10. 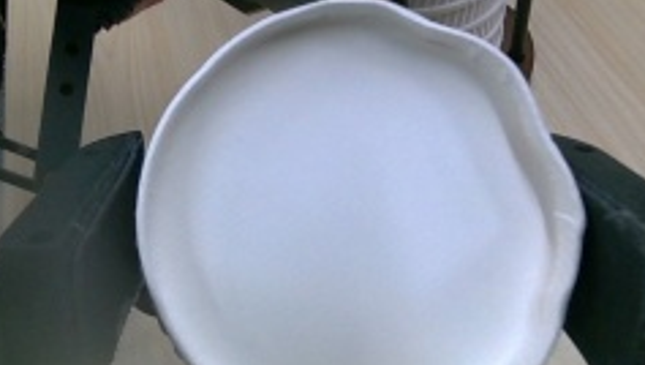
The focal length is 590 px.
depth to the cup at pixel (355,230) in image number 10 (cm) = 7.6
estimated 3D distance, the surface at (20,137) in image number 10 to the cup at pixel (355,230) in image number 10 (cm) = 31.4
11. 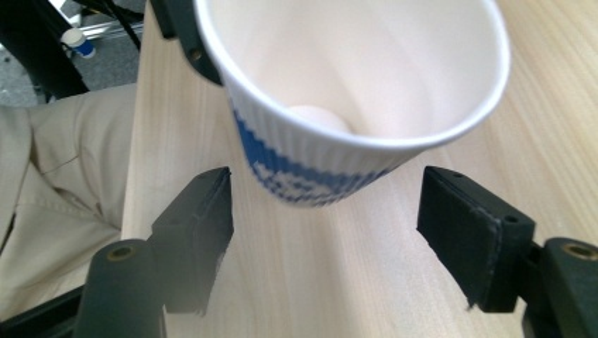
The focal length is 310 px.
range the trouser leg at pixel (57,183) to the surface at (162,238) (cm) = 33.6
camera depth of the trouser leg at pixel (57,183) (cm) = 31.9
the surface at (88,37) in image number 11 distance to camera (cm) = 128.1
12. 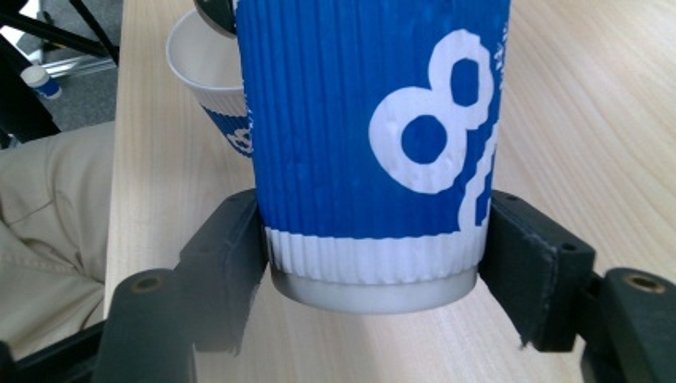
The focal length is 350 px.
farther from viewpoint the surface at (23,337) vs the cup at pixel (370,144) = surface at (23,337)
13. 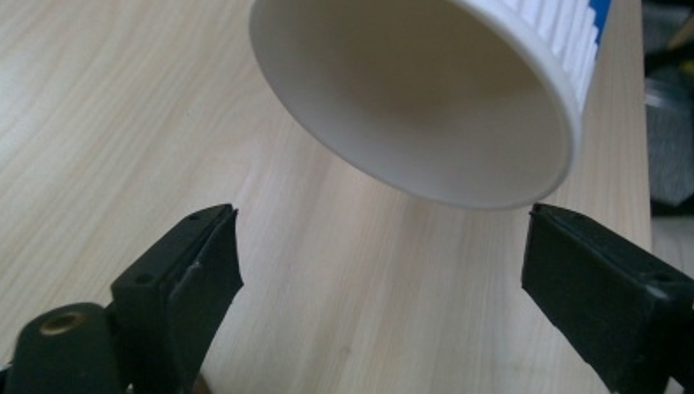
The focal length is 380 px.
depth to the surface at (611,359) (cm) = 6.7
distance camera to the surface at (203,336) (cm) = 7.8
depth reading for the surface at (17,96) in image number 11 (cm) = 112.9
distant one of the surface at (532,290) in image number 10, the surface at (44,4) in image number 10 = surface at (44,4) in image number 10
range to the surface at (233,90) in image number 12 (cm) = 16.6
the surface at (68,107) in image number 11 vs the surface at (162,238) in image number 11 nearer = surface at (162,238) in image number 11
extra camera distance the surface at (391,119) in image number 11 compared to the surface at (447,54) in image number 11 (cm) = 2.7
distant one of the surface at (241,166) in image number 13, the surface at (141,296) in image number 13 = surface at (241,166) in image number 13
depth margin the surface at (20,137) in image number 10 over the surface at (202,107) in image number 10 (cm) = 25.7
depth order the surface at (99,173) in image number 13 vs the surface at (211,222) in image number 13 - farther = surface at (99,173) in image number 13
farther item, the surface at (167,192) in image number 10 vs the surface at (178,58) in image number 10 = surface at (178,58) in image number 10
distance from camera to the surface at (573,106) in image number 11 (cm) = 21.9
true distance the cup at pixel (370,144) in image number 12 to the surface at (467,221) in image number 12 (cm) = 2.8
